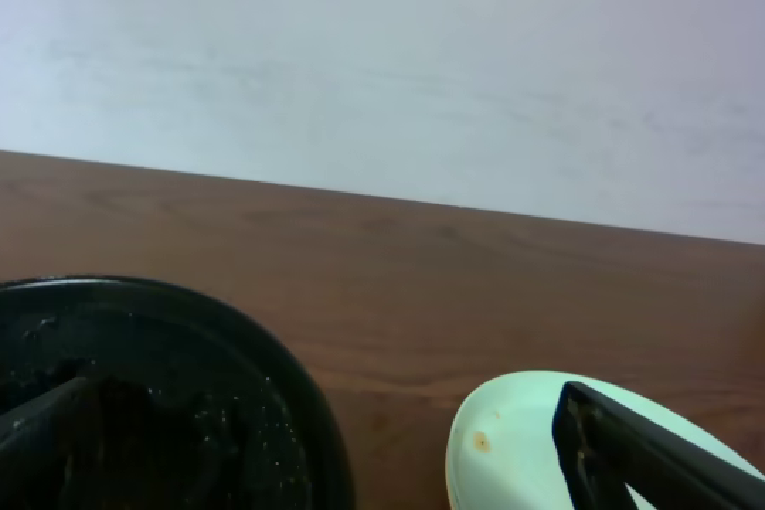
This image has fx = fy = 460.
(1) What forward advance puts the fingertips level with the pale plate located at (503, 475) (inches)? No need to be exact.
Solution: Roughly 5 in.
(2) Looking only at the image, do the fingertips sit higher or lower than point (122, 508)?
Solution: Higher.
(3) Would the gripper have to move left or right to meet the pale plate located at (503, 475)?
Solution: Right.
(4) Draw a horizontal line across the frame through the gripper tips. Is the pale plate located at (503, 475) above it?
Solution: No.
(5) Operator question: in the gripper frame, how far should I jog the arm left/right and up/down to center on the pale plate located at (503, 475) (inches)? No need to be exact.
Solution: Right 4 in, then down 6 in.
